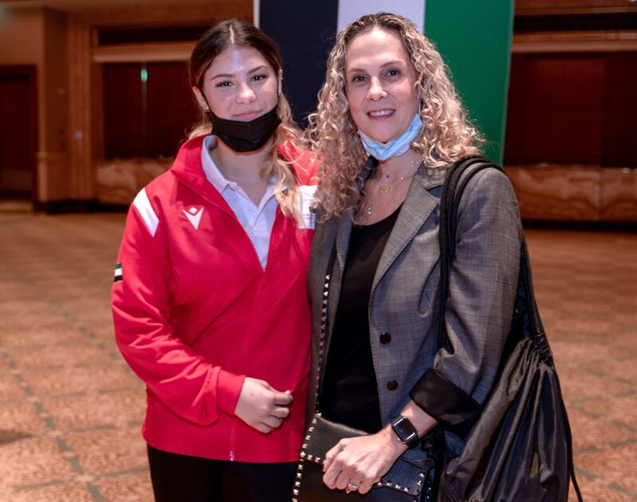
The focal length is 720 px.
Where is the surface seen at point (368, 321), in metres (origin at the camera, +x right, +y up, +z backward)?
(0.11, -0.16, -1.61)

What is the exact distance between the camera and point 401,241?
1.55m

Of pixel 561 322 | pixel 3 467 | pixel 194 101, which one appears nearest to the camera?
pixel 194 101

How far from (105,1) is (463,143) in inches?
566

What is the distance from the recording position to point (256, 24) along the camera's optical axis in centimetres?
248

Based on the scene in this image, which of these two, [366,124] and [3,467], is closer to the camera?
[366,124]

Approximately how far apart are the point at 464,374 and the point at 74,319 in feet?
17.7

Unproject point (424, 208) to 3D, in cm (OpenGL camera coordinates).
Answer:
(23, 9, -155)

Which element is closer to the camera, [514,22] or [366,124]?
[366,124]

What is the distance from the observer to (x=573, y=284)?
26.4ft

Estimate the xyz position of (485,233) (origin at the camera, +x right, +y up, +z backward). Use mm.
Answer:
(334, 36, -1450)

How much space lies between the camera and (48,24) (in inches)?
582

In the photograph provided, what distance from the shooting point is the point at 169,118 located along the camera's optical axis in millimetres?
15336

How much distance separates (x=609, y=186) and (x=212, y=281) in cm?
1211

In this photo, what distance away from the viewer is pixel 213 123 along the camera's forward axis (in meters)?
1.94

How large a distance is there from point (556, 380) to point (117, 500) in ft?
7.52

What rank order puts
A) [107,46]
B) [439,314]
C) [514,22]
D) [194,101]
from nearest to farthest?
[439,314] → [194,101] → [514,22] → [107,46]

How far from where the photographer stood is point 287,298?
1.80m

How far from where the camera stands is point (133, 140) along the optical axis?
15680 millimetres

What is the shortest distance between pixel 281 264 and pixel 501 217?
0.59 metres

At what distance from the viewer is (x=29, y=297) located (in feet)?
23.5

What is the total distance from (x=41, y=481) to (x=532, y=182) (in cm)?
1116

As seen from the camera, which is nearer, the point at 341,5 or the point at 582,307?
the point at 341,5
